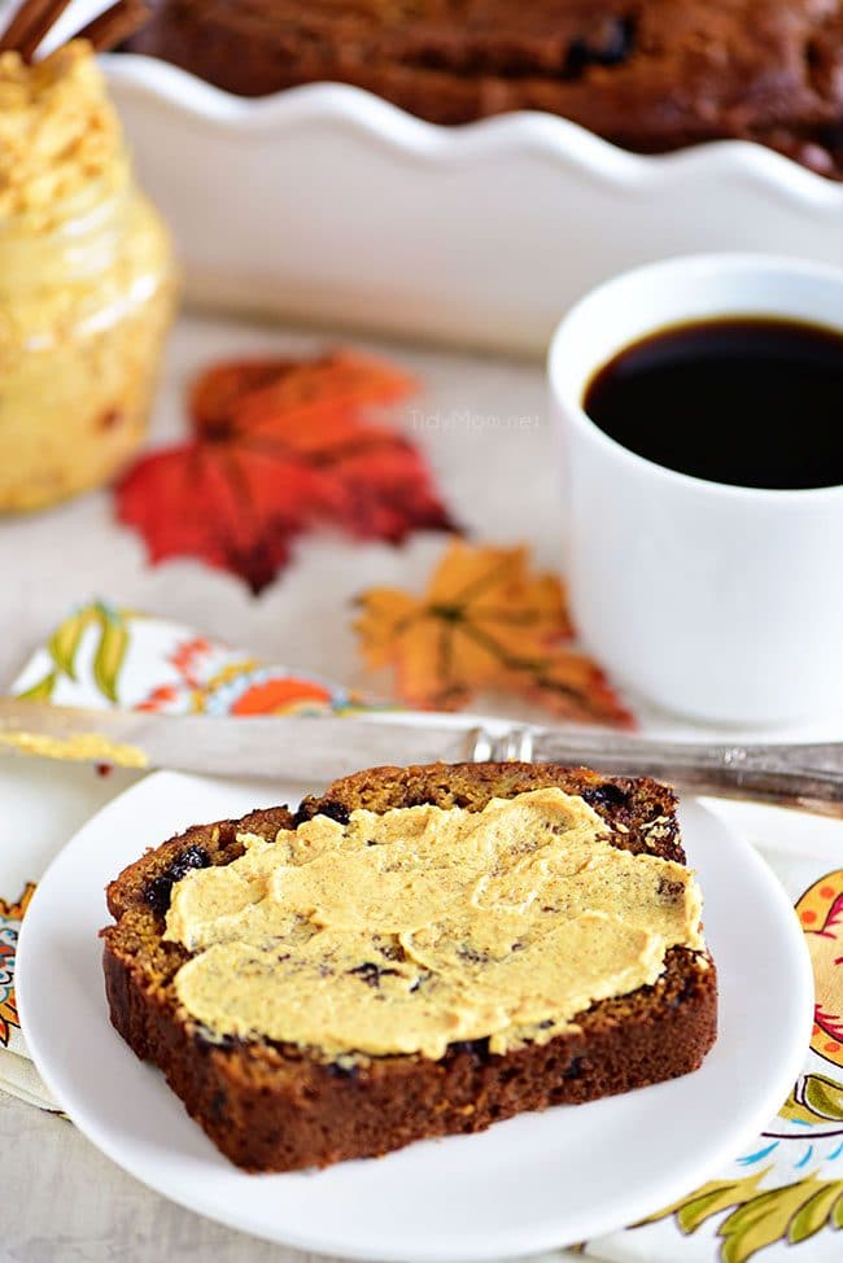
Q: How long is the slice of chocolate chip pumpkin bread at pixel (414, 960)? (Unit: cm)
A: around 10 centimetres
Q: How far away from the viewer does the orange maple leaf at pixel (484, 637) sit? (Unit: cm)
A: around 54 centimetres
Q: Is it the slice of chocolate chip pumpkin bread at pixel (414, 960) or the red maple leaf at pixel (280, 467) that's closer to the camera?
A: the slice of chocolate chip pumpkin bread
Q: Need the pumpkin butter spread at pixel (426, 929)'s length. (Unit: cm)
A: around 9 centimetres
